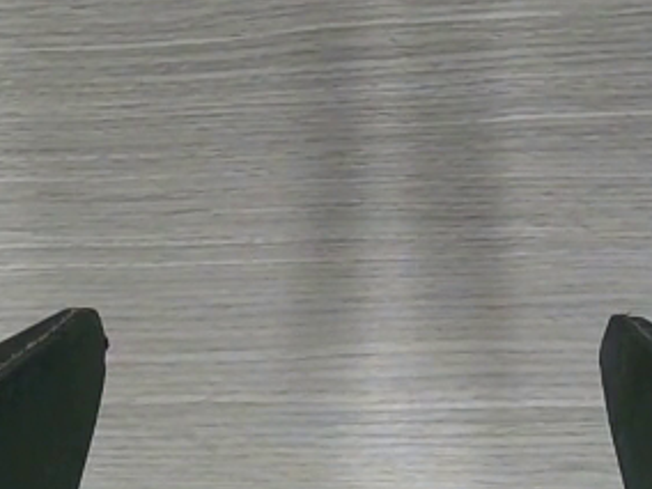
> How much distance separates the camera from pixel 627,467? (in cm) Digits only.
13.3
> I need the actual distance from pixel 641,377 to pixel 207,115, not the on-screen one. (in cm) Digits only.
19.7
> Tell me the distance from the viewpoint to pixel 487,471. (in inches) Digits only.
11.1
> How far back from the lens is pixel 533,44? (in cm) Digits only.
27.5
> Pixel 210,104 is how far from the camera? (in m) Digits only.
0.294
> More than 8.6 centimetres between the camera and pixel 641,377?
yes
